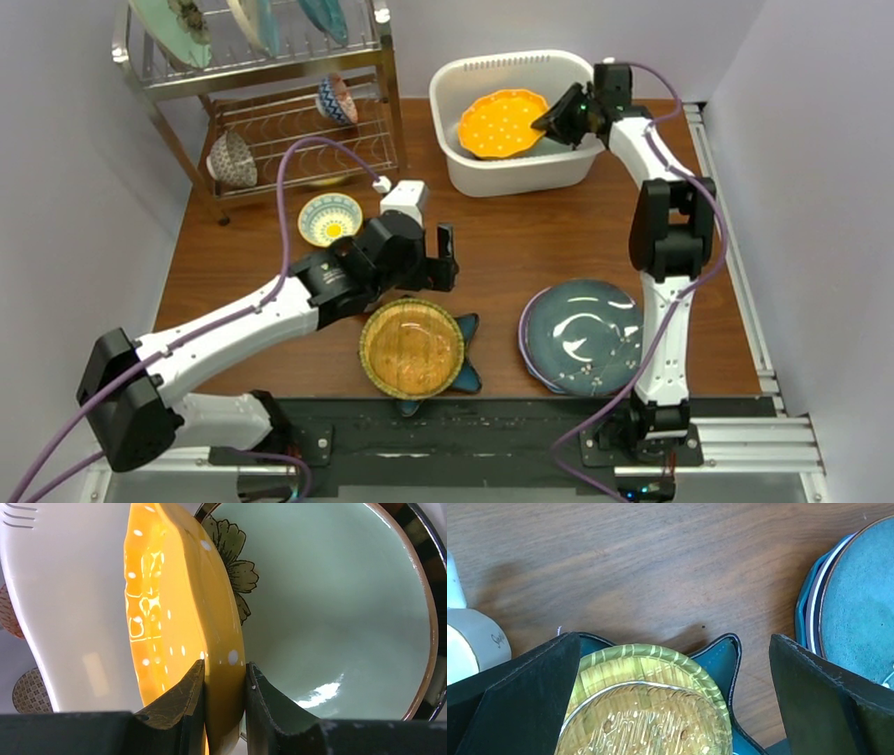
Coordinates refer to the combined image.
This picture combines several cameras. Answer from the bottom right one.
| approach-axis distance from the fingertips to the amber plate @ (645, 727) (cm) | 0.9 |
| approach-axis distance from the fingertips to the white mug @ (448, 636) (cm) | 0.9 |
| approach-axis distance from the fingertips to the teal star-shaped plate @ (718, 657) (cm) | 6.1 |
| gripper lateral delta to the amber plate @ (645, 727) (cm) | left: 2.8 |
